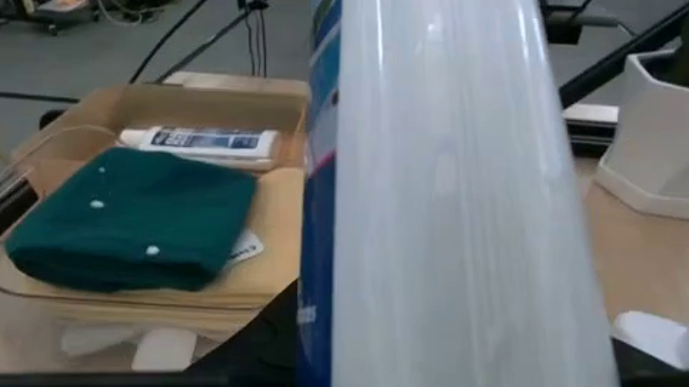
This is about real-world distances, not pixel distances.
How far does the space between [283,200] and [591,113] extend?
52.1 centimetres

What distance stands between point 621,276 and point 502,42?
410 mm

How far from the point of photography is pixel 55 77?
282.6cm

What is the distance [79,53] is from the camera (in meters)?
3.18

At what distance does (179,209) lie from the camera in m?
0.31

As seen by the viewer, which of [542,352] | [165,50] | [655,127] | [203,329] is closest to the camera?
[542,352]

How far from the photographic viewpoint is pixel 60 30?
358.9 cm

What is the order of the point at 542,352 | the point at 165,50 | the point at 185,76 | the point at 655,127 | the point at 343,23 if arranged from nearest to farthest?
the point at 542,352
the point at 343,23
the point at 655,127
the point at 185,76
the point at 165,50

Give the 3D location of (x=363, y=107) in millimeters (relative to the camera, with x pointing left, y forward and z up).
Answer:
(-3, 64, 12)

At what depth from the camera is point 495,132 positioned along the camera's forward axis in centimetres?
6.2

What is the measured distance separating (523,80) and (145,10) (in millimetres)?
4611

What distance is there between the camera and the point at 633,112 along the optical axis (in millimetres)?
465

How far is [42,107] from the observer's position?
2493mm

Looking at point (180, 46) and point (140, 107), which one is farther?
point (180, 46)

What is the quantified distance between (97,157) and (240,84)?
409 mm

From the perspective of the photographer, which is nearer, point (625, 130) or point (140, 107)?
point (625, 130)

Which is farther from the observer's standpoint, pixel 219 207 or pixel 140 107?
pixel 140 107

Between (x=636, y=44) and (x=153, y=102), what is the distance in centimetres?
56.1

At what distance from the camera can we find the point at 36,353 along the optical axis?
307 millimetres

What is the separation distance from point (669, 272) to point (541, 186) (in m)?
0.44

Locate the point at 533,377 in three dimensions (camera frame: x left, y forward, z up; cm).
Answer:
(-2.0, 4.9, -2.0)

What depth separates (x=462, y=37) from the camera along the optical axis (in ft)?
0.22

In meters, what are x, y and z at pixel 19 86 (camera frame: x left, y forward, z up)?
(1.905, 2.687, 0.628)
